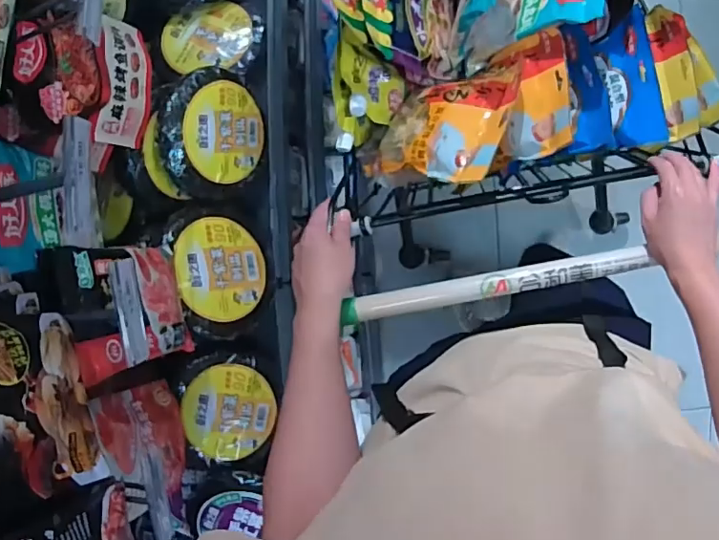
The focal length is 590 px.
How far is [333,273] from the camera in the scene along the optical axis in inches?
24.66

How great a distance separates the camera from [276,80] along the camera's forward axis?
0.964 meters

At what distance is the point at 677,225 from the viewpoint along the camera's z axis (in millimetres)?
539

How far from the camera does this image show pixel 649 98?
0.619 metres

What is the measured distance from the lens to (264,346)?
924 mm

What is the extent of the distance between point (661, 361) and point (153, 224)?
0.755 metres

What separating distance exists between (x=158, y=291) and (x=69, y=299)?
14.6 cm

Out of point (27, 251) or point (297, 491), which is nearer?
point (297, 491)

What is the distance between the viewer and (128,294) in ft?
1.768

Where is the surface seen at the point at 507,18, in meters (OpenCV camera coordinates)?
(0.189, -0.336, 0.712)

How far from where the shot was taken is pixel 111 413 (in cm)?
67.8

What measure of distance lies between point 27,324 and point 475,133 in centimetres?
51.6

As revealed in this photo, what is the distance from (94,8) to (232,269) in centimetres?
47.8

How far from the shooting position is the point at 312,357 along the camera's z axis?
57.1cm

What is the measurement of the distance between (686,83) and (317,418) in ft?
1.900

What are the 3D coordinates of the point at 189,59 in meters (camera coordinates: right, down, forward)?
(-0.291, -0.353, 0.917)

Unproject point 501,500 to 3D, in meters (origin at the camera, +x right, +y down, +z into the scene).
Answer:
(0.078, 0.129, 0.304)

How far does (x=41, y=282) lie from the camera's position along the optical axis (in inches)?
22.94

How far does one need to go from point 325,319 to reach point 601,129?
399mm
